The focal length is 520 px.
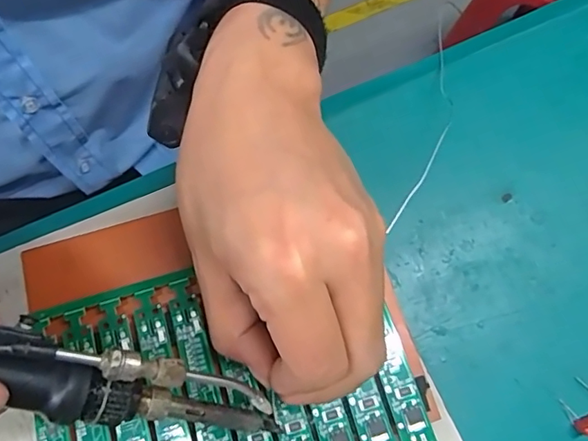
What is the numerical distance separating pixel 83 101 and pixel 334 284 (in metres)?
0.257

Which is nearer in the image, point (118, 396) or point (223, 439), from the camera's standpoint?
point (118, 396)

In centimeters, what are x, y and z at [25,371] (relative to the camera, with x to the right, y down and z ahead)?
(-9.0, 5.0, 17.2)

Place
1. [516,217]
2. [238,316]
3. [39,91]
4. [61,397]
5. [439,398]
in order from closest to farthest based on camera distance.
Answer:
[61,397]
[238,316]
[439,398]
[516,217]
[39,91]

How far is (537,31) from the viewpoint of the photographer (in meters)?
0.305

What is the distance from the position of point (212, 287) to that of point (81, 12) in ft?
0.663

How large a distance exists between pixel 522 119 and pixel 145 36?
0.248 m

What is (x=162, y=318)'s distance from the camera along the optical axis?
0.245 meters

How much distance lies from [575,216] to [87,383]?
243 millimetres

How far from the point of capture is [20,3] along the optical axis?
26.9cm

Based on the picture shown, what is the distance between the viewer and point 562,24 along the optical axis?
305 millimetres

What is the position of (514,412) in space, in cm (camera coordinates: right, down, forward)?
(10.1, 8.8, 25.1)

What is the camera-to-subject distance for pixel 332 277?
0.180m

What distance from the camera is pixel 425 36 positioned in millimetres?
1203

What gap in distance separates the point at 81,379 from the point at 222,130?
10.3 cm

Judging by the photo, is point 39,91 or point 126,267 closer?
point 126,267

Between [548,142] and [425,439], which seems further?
[548,142]

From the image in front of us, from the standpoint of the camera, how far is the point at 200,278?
0.701ft

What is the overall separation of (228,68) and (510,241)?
16.6 cm

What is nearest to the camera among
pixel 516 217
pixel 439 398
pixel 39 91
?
pixel 439 398

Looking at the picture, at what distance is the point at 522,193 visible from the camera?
27.7 cm

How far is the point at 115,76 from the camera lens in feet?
1.169

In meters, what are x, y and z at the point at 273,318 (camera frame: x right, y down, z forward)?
(-0.007, 0.033, 0.179)
